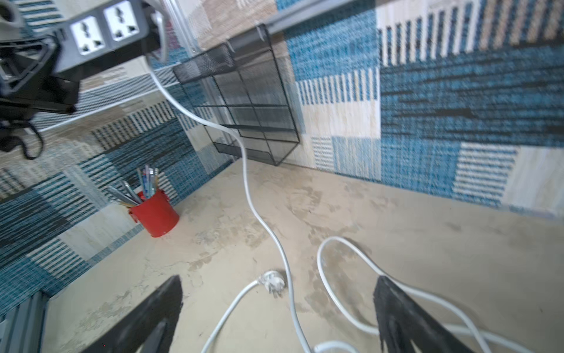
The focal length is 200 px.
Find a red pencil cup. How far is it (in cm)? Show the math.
Location: (155, 214)
Edges: (145, 200), (166, 233)
Size in the image = sqrt((166 - 145)^2 + (233 - 200)^2) = 39 px
True size ≈ 11.2 cm
Depth = focal length * true size / size in the image = 200 * 11.2 / 39 = 57.4 cm
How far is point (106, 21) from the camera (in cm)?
24.2
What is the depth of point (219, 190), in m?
0.713
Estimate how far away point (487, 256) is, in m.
0.305
